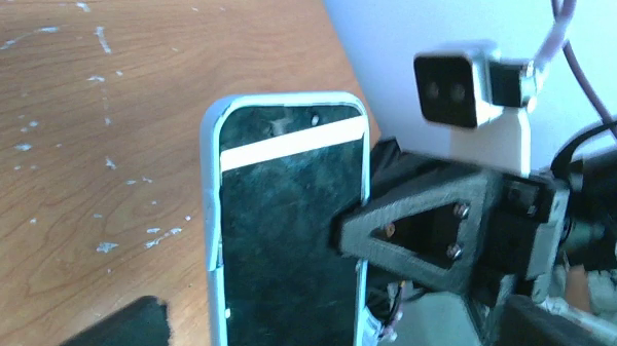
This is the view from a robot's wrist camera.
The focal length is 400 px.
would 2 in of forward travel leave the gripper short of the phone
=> yes
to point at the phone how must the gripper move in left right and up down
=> Roughly 0.7 in to the left and 0.5 in up.
